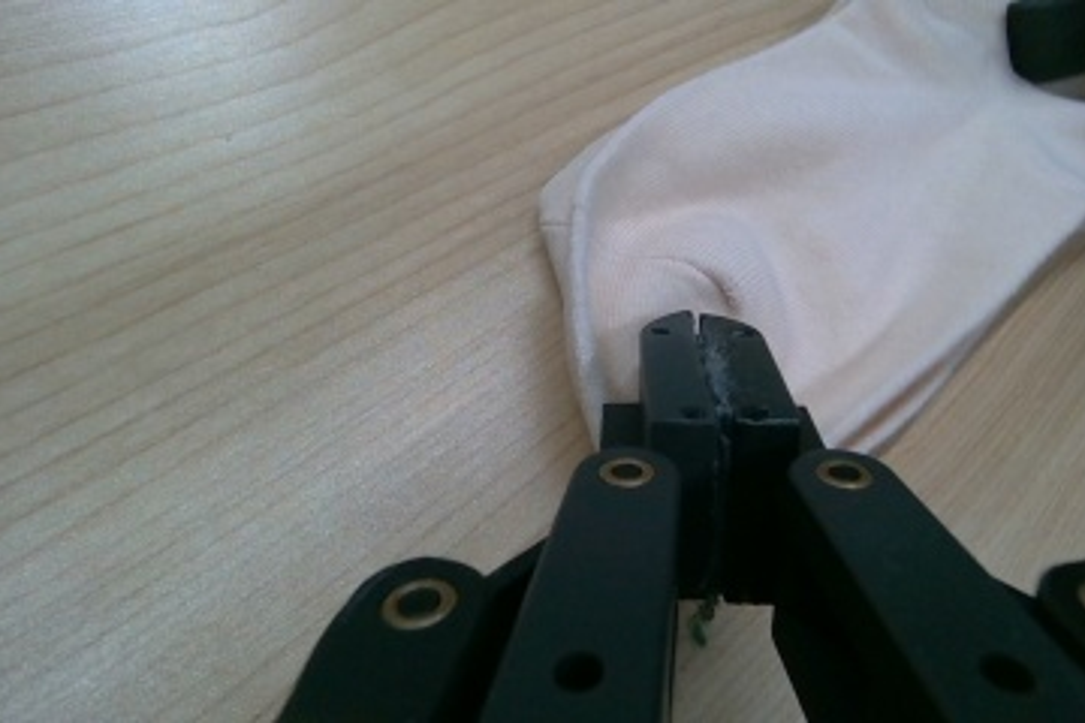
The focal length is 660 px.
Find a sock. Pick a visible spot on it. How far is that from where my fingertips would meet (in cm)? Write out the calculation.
Where the fingertips would meet: at (686, 405), depth ~ 11.4 cm
Sock: at (833, 194), depth ~ 14.0 cm
Forward = object depth - fingertip depth = 14.0 - 11.4 = 2.6 cm
Right of the fingertips ~ 3.4 cm
Down from the fingertips ~ -4.3 cm
Straight-line distance = sqrt(forward**2 + right**2 + down**2) = sqrt(2.6**2 + 3.4**2 + (-4.3)**2) = 6.1 cm
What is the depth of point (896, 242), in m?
0.139
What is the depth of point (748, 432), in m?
0.078
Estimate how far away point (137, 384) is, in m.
0.094
